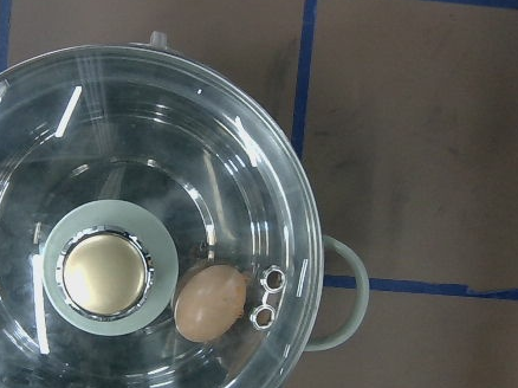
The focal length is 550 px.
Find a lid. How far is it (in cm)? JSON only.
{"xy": [109, 262], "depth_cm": 24.8}
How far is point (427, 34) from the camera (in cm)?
44.0
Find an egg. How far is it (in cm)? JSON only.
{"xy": [209, 305], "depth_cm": 36.5}
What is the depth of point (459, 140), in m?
0.446
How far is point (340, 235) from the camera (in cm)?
44.7
